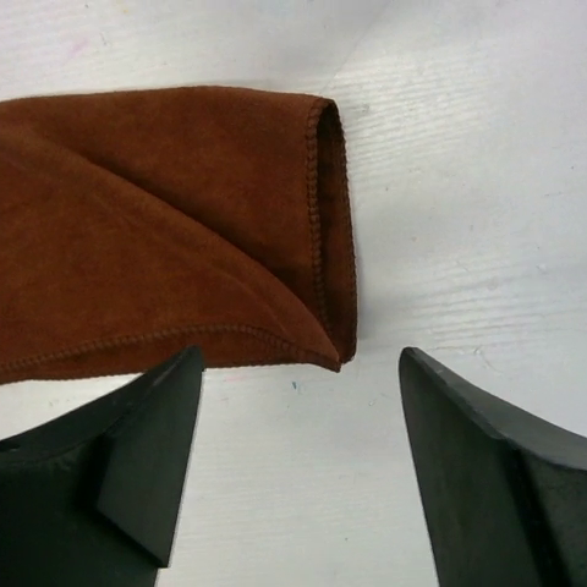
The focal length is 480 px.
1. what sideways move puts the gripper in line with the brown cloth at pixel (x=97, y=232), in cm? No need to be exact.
11 cm to the left
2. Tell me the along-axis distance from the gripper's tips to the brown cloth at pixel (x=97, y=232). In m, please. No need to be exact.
about 0.11 m
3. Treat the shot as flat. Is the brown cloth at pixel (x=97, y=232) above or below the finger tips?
above
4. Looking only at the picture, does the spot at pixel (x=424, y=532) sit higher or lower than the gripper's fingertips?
lower
